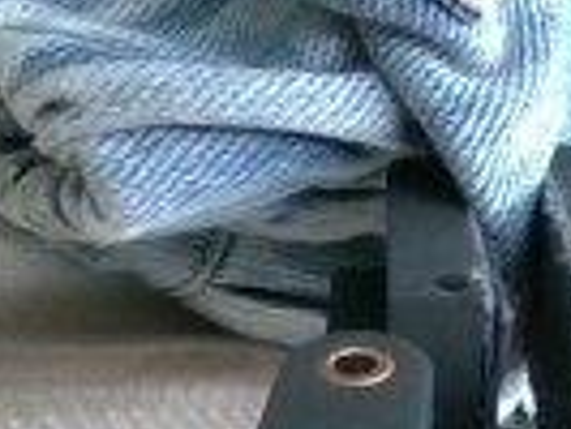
Question: Determine whether the denim at column 212, row 15 is located at a distance greater than 7.7 centimeters from the camera. (Y/N)
Answer: Y

Question: What is the distance between the camera and pixel column 465, row 298?
Answer: 8.0 centimeters

Question: Pixel column 276, row 66 is how far from the camera?
Answer: 9.2 centimeters

